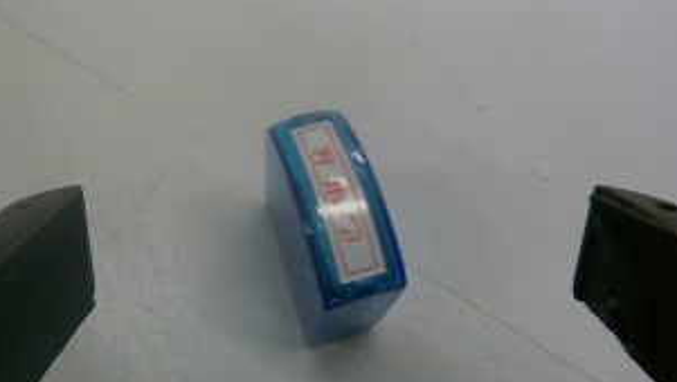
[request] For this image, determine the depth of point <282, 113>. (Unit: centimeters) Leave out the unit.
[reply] 18.2
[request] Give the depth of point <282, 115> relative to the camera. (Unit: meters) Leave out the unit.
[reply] 0.182
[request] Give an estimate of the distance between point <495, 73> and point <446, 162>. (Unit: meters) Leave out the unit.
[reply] 0.048
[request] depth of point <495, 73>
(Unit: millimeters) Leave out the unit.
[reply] 200
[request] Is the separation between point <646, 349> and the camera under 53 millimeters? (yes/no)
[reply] no
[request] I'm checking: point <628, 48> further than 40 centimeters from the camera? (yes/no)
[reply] no
